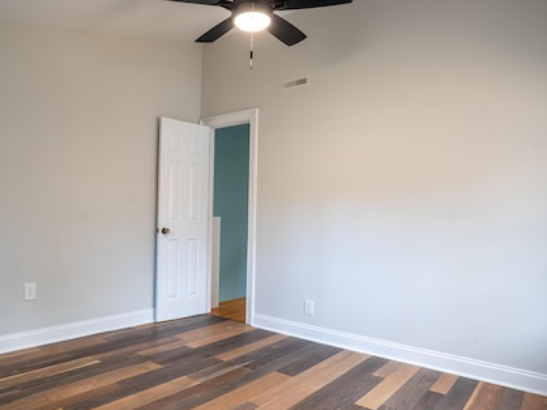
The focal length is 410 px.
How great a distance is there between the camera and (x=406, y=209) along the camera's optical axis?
325 centimetres

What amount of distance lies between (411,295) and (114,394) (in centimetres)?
222

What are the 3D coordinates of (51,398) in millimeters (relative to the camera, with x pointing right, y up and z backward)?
(-1308, -1143, -2274)

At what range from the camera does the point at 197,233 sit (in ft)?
14.4

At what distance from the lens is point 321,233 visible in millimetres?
3659

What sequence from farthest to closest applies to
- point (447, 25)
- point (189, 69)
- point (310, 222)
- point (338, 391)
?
point (189, 69) → point (310, 222) → point (447, 25) → point (338, 391)

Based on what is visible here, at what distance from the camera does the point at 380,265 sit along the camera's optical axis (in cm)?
336

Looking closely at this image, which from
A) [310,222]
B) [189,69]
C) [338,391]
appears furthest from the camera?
[189,69]

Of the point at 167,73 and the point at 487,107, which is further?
the point at 167,73

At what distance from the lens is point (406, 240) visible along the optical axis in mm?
3245

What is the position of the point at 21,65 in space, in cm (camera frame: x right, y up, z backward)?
(-196, 108, -310)

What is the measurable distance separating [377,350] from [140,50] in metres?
3.43

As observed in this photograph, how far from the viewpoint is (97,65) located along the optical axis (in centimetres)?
359

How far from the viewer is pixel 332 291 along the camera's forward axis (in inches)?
141

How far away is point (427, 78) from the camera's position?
10.5 ft

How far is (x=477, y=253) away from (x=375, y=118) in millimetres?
1266

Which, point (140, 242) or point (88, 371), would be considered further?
point (140, 242)

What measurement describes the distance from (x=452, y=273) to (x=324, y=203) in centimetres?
114

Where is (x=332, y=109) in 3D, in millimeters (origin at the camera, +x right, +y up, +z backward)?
(489, 814, -3645)

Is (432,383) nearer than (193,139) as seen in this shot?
Yes

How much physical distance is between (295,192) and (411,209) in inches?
41.2

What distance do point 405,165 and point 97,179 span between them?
102 inches

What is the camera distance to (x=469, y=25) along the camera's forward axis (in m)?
3.06
